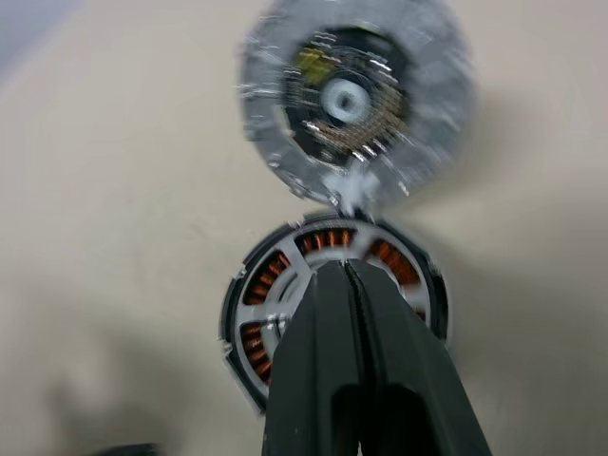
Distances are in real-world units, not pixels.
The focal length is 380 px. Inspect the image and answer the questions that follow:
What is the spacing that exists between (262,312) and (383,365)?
7.6cm

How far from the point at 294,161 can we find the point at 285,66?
0.106 ft

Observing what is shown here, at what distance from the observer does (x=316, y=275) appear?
86 mm

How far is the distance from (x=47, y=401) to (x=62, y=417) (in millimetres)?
17

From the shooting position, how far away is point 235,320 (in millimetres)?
134

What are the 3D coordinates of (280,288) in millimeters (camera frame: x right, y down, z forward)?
(-7, 20, 125)

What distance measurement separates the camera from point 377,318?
2.67 inches

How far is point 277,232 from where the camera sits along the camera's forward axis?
0.431 ft

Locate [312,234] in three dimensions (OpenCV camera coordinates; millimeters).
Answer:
(4, 2, 126)

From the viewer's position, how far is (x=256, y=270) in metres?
0.13

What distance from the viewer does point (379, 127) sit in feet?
0.42

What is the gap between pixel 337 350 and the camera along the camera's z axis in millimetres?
63

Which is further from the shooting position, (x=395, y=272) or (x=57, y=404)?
(x=57, y=404)

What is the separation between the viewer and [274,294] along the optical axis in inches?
5.03

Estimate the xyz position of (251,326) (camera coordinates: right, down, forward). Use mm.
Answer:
(-17, 34, 132)

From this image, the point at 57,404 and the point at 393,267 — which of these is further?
the point at 57,404

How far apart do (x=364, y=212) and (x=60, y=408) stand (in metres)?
0.19

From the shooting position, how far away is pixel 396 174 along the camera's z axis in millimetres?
130

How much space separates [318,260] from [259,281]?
0.02 metres

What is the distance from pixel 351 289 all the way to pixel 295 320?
14 millimetres
